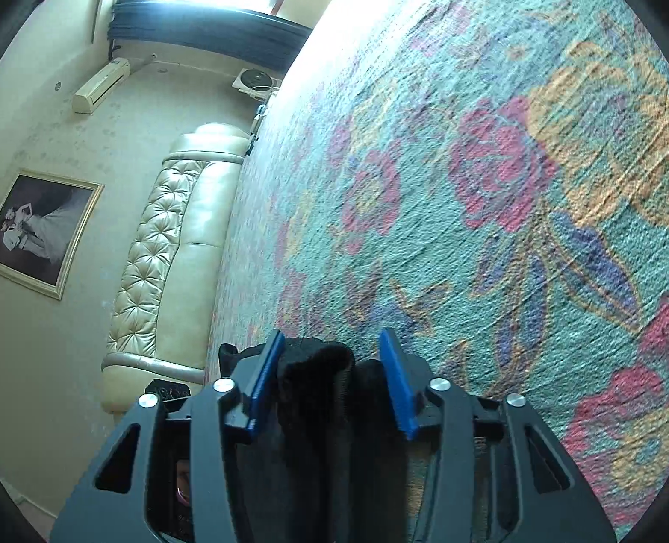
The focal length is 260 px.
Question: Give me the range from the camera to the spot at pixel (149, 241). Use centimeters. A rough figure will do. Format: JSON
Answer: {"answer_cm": 122}

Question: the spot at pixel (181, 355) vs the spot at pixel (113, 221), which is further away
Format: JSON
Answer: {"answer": "spot at pixel (113, 221)"}

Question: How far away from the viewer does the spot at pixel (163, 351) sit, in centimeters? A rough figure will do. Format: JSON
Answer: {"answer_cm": 101}

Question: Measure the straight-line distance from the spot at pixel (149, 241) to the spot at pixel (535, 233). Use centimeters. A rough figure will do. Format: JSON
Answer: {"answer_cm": 162}

